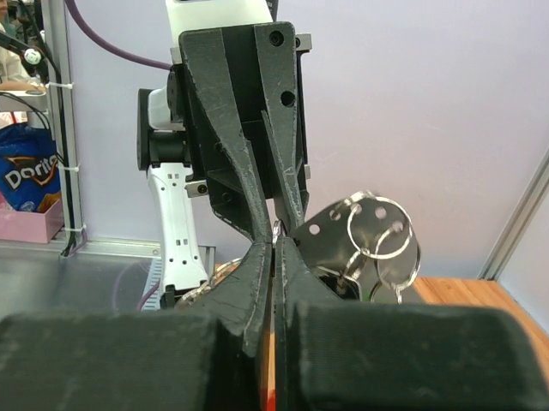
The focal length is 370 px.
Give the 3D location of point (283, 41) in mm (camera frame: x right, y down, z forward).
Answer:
(5, -84, 188)

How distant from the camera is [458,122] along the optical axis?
2.533 feet

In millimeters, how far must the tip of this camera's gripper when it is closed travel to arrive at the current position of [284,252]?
28

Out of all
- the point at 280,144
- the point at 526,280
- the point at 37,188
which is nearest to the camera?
the point at 280,144

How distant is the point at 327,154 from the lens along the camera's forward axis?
2.542 ft

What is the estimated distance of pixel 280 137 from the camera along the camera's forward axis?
177mm

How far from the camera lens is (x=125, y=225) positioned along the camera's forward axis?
0.79 meters

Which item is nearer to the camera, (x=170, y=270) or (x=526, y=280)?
(x=170, y=270)

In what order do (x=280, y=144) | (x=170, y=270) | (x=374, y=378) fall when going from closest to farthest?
(x=374, y=378) < (x=280, y=144) < (x=170, y=270)

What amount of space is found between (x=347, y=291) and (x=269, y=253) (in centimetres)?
4.1

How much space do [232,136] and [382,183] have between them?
0.69 m

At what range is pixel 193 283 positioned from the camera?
0.51 metres

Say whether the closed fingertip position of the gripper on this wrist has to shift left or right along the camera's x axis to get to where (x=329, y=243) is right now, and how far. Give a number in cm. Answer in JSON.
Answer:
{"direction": "right", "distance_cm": 2.9}

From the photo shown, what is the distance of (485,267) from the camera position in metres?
0.96

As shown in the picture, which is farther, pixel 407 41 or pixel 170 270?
pixel 407 41

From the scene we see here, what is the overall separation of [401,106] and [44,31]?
65.5cm

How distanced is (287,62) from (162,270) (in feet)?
1.30

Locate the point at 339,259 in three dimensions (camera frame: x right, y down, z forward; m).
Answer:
(0.026, 0.022, 0.147)

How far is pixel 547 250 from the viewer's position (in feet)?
2.70

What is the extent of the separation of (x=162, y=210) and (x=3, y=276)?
1.251 ft

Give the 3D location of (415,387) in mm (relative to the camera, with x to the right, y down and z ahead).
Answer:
(12, 15, 30)

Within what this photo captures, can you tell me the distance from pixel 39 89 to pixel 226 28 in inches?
23.86

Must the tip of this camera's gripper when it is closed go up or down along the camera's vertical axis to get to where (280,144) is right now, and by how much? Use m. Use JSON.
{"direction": "up", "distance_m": 0.046}

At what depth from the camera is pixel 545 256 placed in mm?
824

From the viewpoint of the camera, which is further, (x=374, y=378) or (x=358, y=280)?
(x=358, y=280)

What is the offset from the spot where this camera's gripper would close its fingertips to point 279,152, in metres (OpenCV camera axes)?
(0.009, -0.042, 0.025)

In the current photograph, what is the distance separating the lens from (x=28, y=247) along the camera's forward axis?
0.74m
